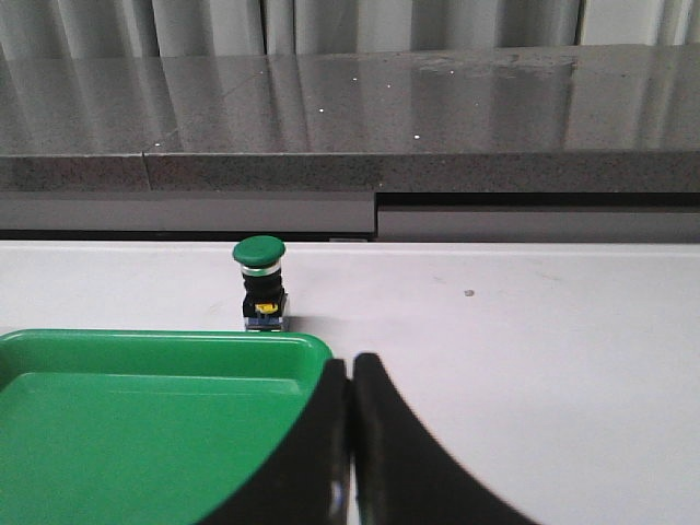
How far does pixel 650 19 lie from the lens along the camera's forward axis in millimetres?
970

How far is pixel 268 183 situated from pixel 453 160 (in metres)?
0.178

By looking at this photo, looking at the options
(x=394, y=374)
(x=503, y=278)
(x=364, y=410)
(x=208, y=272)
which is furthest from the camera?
(x=208, y=272)

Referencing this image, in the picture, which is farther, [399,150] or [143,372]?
[399,150]

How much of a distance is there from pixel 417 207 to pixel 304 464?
18.93 inches

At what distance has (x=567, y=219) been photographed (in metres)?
0.531

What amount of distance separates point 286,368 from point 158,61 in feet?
2.637

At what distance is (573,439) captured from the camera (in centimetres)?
32.4

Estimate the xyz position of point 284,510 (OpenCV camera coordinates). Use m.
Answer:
(-0.007, 0.030, 0.063)

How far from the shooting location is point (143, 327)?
1.454ft

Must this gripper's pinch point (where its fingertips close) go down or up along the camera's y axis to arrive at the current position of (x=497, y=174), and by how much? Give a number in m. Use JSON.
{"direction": "up", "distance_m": 0.101}

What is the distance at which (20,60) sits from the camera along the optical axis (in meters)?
1.046

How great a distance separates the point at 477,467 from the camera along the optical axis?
0.309m

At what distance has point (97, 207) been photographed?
0.571 metres

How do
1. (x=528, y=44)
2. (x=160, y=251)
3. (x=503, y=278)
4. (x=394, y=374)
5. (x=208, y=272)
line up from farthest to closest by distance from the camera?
(x=528, y=44), (x=160, y=251), (x=208, y=272), (x=503, y=278), (x=394, y=374)

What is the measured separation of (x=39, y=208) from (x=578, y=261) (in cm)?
54.9

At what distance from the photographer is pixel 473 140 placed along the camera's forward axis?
526 millimetres

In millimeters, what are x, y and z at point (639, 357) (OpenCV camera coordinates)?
(208, 76, 386)

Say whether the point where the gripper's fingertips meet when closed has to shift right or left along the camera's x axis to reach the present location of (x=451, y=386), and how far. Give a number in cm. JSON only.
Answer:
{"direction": "right", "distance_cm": 6.8}

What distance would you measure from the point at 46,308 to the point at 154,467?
0.232 meters

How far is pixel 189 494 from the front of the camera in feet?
0.976

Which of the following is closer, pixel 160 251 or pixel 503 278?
pixel 503 278

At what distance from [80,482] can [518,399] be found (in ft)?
0.885

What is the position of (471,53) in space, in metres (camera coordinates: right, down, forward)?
(0.223, -0.350, 0.962)

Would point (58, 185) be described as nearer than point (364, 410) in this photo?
No

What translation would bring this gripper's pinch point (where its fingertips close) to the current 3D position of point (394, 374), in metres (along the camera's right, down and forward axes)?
(0.031, 0.056, 0.263)

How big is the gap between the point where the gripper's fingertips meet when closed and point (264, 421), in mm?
248
